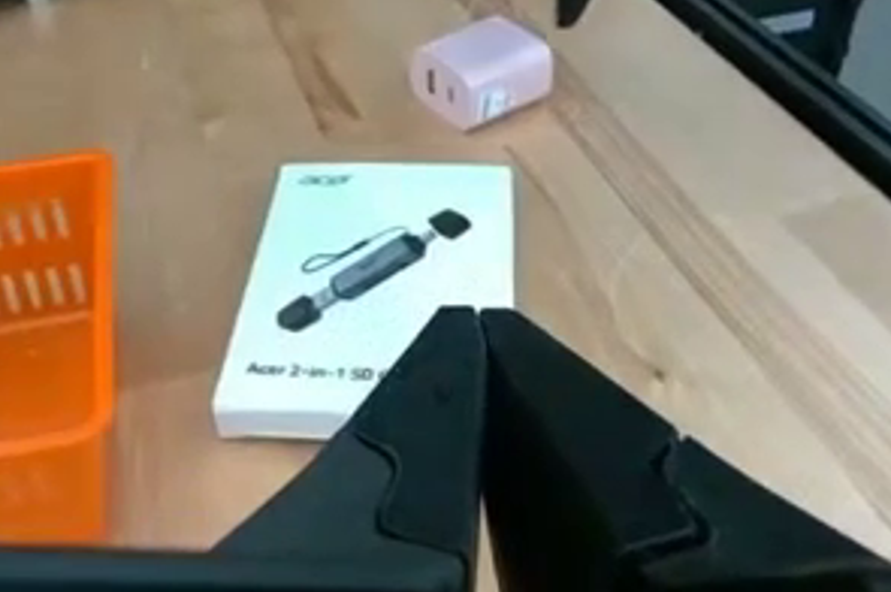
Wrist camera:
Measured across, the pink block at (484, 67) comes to 5.7 cm.
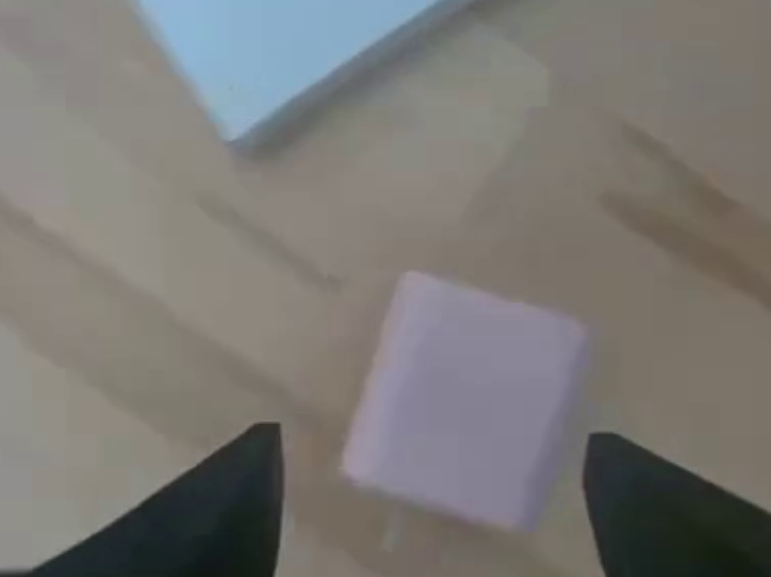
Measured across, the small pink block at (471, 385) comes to 4.1 cm.
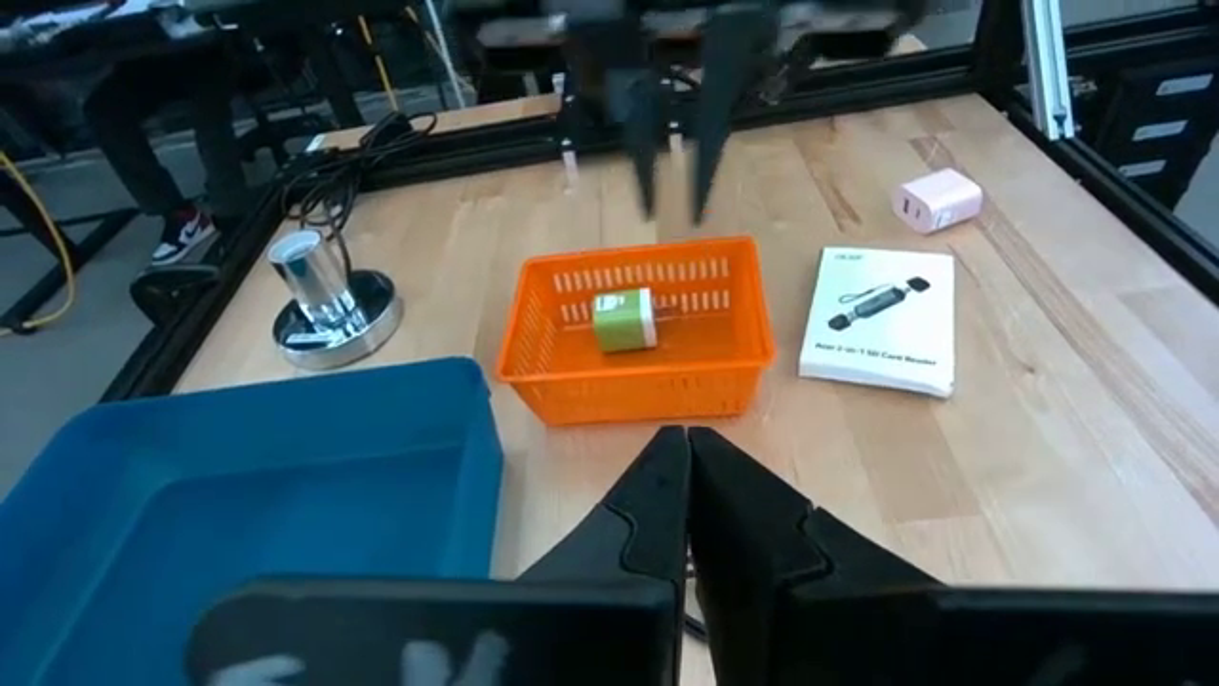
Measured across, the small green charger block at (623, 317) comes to 3.9 cm.
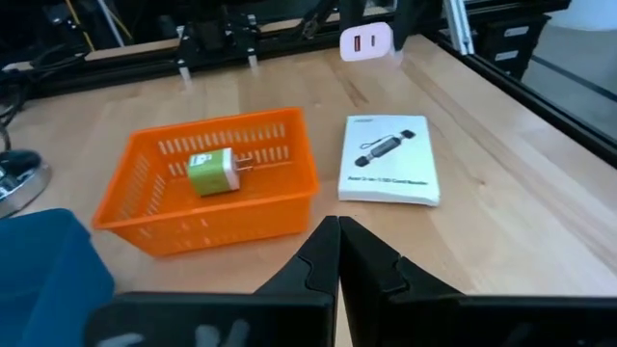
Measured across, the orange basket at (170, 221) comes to 15.1 cm.
